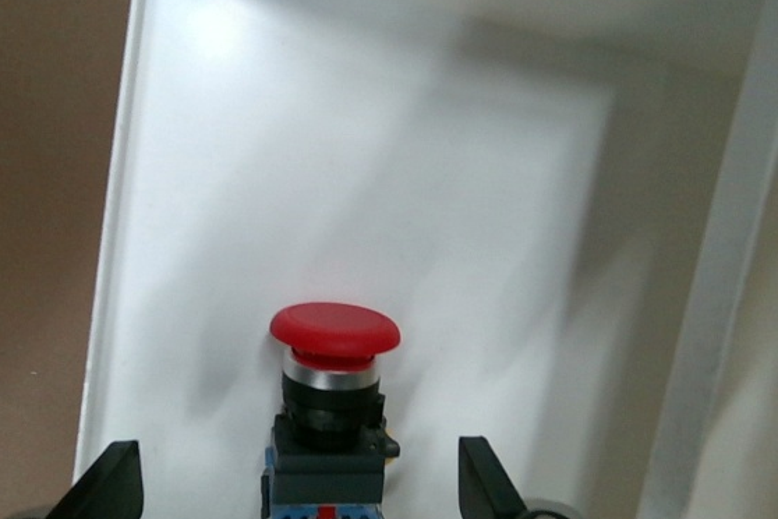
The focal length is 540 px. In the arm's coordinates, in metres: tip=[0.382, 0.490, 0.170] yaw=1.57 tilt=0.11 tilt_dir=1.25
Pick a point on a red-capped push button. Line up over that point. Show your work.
Red-capped push button: pixel (333, 336)
Going straight down, the gripper lands at: (299, 448)
Error right in the image ≈ 0.010 m
Error up in the image ≈ 0.039 m
Image right, in the arm's axes = (cos(yaw), sin(yaw)) = (cos(1.57), sin(1.57)) = (0.001, 1.000)
Image up, in the arm's axes = (-sin(yaw), cos(yaw)) = (-1.000, 0.001)
Move = error right × image right + error up × image up = 0.010 × (0.001, 1.000) + 0.039 × (-1.000, 0.001) = (-0.039, 0.010) m
Goal = tip + move = (0.382, 0.490) + (-0.039, 0.010) = (0.343, 0.500) m
Distance to move = √((-0.039)² + 0.010²) = 0.040 m
Already lined up (within 0.02 m)? 0.040 ≥ 0.02, so no
